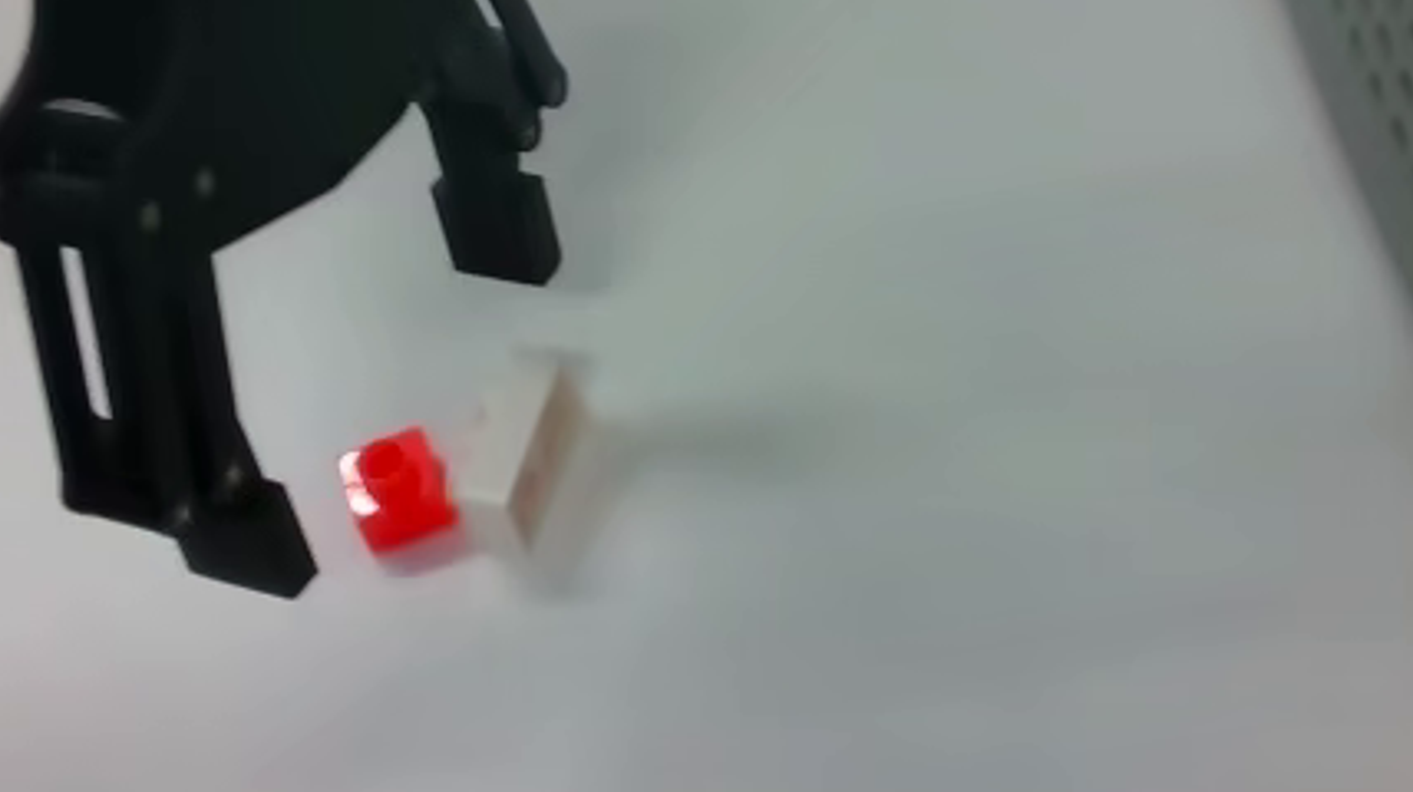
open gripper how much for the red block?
About 1.7 centimetres.
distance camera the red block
It's 33.1 centimetres away.
